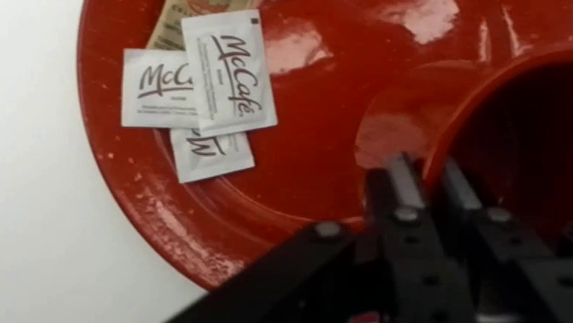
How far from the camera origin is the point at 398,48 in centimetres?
28.1

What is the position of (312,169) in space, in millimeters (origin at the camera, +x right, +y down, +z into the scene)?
(14, 4, 295)

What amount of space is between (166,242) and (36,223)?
0.327 feet

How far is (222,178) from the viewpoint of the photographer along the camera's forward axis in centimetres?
30.1

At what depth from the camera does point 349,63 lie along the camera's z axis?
28.6cm

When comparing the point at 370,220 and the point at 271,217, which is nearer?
the point at 370,220

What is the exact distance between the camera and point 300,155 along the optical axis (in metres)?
0.295

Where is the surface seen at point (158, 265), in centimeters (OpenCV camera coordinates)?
(-7.5, 6.1, 33.0)

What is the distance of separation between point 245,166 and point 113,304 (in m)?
0.124

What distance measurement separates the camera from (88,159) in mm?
330

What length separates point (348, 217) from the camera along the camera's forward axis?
0.295 m

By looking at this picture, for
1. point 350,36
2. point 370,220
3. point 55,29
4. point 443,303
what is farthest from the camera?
point 55,29

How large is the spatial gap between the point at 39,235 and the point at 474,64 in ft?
0.890

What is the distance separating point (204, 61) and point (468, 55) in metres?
0.137

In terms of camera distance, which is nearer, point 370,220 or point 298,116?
point 370,220

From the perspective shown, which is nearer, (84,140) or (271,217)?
(271,217)

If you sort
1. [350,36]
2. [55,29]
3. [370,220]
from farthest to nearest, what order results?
1. [55,29]
2. [350,36]
3. [370,220]

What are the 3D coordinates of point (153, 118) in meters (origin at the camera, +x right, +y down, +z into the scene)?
(-0.071, -0.023, 0.295)

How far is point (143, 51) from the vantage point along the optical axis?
0.294 m

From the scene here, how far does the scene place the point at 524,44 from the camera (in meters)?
0.262

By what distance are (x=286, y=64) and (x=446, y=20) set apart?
87 millimetres

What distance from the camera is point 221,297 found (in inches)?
3.96
